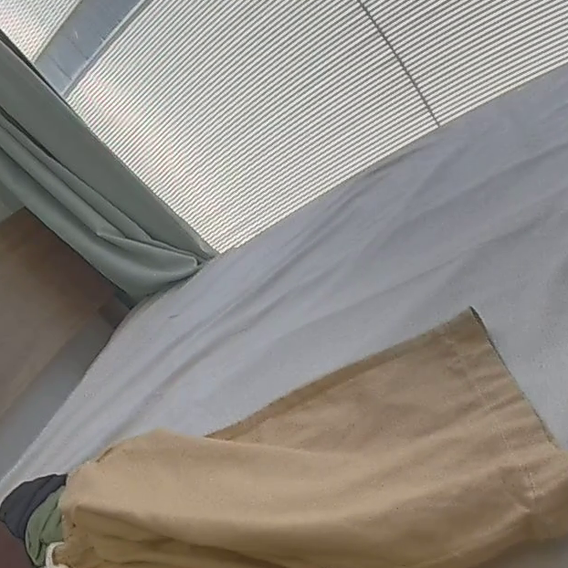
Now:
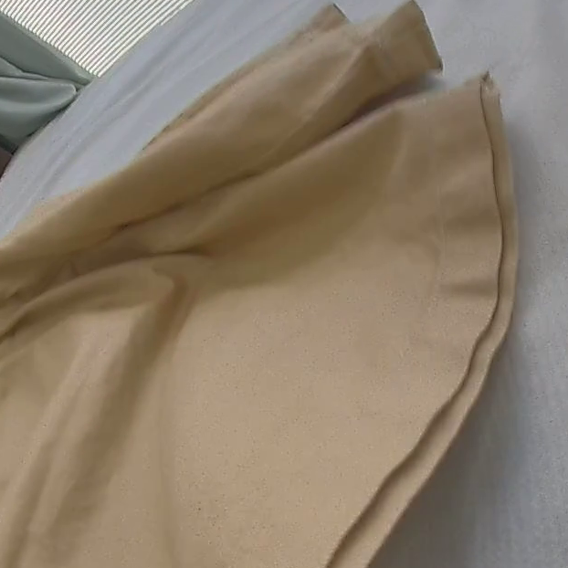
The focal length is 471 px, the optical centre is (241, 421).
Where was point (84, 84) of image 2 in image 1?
[206, 260]
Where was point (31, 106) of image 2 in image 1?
[154, 272]
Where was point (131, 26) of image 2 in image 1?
[255, 212]
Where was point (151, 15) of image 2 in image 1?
[274, 204]
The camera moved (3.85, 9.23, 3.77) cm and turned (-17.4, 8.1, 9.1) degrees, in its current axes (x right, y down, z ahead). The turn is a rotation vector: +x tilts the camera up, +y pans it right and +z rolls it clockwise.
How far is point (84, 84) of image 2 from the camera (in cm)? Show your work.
In image 1: (206, 260)
Lens distortion: too large to triangulate
Depth by eye ≈ 104.8 cm
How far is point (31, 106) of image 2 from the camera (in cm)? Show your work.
In image 1: (154, 272)
Lens distortion: too large to triangulate
Depth by eye ≈ 100.9 cm
